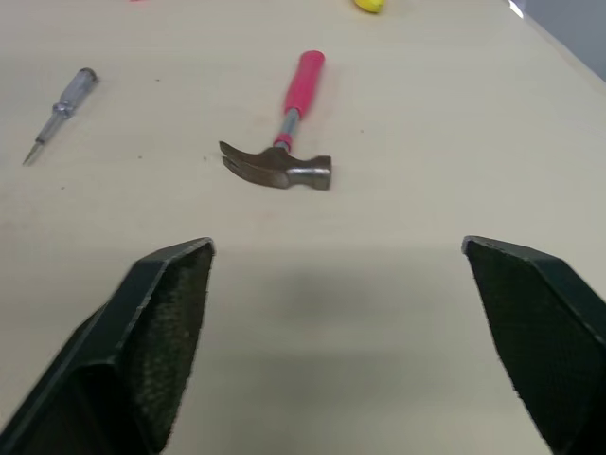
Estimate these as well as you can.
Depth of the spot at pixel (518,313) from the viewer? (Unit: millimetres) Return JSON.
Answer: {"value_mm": 76}
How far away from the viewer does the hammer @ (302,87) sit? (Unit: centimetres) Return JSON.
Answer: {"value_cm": 28.8}
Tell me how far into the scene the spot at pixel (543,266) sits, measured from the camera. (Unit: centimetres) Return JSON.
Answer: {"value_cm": 7.1}
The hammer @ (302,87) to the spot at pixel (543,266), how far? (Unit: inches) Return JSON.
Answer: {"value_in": 9.9}
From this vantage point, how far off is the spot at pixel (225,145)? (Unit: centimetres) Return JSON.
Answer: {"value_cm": 23.8}
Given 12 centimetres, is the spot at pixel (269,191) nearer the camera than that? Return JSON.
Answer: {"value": false}
